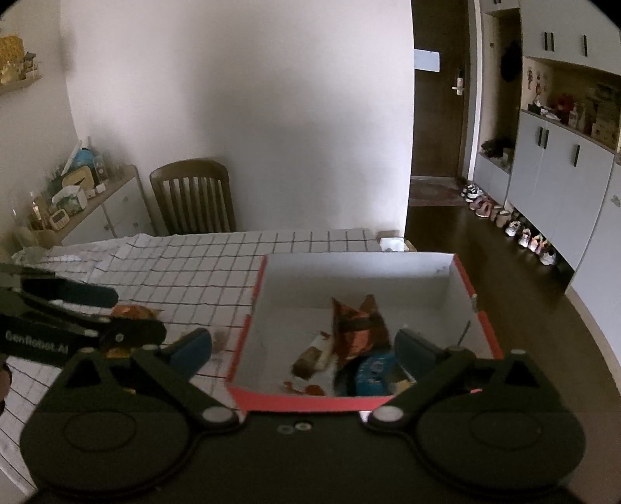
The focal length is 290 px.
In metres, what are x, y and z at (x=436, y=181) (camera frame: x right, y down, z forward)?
(1.364, -0.859, 2.669)

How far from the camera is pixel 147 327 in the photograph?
0.520 ft

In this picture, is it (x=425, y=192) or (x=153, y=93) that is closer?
(x=153, y=93)

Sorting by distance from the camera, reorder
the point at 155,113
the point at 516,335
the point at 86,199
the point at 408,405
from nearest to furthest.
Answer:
the point at 408,405 → the point at 86,199 → the point at 155,113 → the point at 516,335

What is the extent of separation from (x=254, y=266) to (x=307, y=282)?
0.17 m

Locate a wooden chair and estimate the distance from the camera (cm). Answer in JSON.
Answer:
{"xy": [193, 202], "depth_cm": 126.9}

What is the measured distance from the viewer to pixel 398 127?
3.484 feet

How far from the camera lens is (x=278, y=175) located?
1.23 metres

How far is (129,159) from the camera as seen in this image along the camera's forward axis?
1165 millimetres

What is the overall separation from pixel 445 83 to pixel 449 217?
1358 mm

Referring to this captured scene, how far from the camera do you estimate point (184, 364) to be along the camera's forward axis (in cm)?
9.7

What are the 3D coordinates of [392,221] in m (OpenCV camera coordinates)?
(0.425, -0.208, 1.339)

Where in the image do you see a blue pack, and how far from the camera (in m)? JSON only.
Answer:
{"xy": [369, 374], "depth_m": 0.311}

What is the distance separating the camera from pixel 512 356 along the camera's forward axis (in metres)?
0.07

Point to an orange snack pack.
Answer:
(131, 312)

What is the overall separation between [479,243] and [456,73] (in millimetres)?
1705

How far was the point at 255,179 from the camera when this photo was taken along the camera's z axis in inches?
48.75

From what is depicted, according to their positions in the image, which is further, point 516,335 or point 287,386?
point 516,335

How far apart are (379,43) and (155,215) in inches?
51.68

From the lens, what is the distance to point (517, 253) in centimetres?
169.6

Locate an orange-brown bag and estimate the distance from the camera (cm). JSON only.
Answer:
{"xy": [358, 323], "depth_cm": 34.0}
